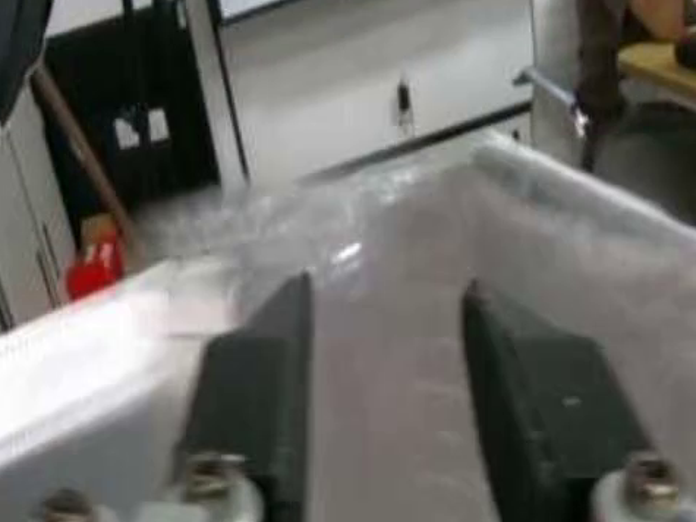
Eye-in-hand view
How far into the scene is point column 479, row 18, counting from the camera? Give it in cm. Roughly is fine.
Depth: 280 centimetres.
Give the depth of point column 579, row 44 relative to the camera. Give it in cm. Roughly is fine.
It's roughly 177 centimetres from the lens.
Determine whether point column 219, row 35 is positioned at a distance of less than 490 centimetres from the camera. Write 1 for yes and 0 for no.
1
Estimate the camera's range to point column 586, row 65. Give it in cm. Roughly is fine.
Somewhere near 161 centimetres.
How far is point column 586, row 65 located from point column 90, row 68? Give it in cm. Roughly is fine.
It's about 161 centimetres.
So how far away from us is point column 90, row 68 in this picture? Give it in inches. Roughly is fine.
Close to 94 inches.
